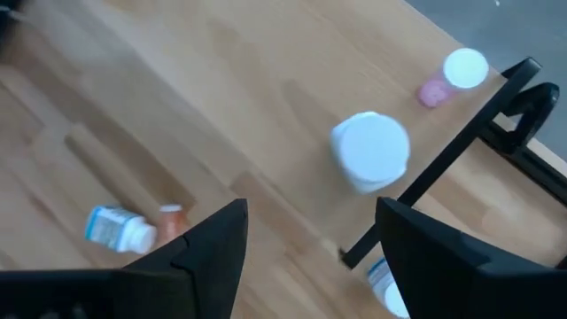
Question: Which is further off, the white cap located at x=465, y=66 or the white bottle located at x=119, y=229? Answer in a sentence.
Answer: The white bottle sits farther back.

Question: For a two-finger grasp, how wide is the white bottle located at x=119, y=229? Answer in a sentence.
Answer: It measures about 0.054 m.

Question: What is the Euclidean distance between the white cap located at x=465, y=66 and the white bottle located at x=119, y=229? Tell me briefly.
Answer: Around 0.427 m.

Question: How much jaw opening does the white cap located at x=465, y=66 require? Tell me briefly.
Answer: The white cap located at x=465, y=66: about 0.028 m.

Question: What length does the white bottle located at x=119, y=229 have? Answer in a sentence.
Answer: I'd say 0.091 m.

